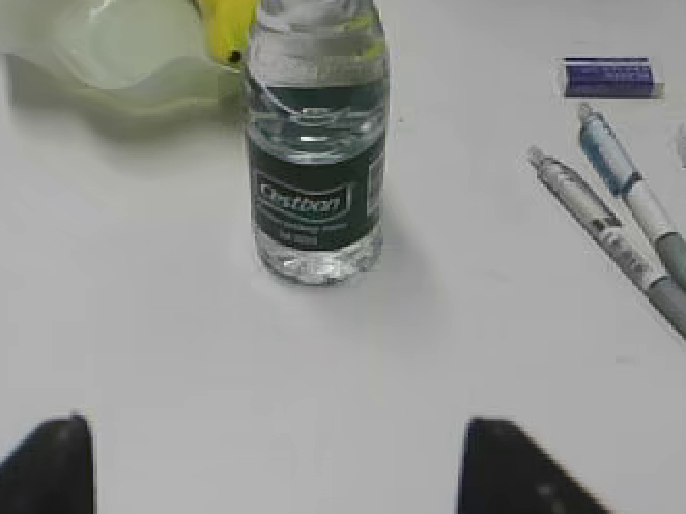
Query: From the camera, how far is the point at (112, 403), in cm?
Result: 41.2 centimeters
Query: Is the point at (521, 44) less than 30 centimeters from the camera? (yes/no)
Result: no
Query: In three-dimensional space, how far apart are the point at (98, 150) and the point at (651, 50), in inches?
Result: 11.7 inches
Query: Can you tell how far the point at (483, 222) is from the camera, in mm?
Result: 479 millimeters
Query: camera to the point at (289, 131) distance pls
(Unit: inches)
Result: 15.2 inches
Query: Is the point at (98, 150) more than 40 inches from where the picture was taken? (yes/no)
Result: no
